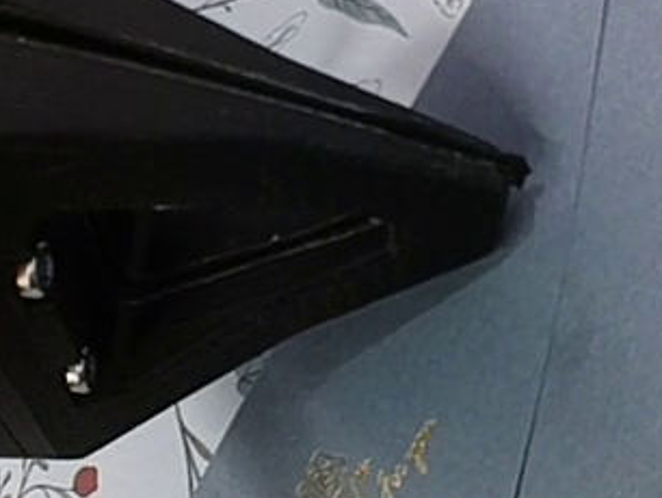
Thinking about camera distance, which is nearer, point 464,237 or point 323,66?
point 464,237

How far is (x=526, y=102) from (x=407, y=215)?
3.3 cm

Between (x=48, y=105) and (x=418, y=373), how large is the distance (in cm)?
6.8

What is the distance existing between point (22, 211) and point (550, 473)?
0.246ft

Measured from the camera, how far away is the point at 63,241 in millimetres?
91

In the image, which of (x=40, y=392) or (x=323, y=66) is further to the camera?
(x=323, y=66)

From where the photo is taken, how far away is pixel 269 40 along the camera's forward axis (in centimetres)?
16.1

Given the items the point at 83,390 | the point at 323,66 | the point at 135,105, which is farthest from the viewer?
the point at 323,66

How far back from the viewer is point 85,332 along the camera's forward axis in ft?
0.325

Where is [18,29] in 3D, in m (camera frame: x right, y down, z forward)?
(-0.039, -0.027, 0.084)

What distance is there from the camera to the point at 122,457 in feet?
0.515

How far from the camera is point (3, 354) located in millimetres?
88

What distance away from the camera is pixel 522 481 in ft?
0.320

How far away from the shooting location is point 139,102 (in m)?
0.080

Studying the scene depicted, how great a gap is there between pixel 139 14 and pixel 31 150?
2.8 centimetres

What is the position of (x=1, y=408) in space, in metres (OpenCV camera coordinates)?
(-0.048, 0.022, 0.097)

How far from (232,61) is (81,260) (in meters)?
0.034

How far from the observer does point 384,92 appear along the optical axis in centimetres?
13.5

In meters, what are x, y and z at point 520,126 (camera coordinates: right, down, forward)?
(0.030, -0.020, 0.114)

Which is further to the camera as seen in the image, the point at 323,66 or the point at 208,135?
the point at 323,66

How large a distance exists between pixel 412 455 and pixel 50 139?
7.0 centimetres

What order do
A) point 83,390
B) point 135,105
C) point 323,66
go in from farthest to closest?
1. point 323,66
2. point 83,390
3. point 135,105

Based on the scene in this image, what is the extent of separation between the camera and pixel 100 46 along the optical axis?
0.086 meters
